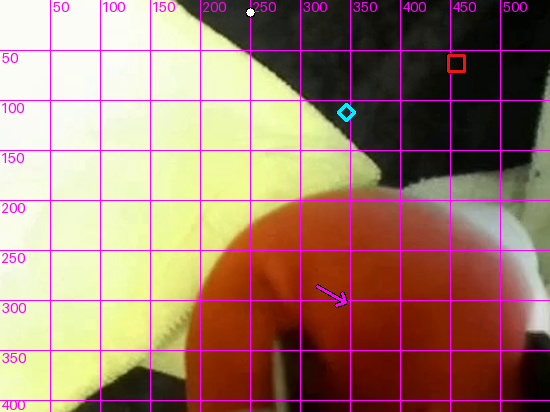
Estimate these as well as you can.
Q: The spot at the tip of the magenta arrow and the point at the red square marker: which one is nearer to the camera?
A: Closer: the spot at the tip of the magenta arrow
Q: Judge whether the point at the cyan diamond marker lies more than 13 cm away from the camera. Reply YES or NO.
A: YES
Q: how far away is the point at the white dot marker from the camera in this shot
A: About 28.0 cm from the camera.
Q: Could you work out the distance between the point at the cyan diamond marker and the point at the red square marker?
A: The distance is about 3.4 cm.
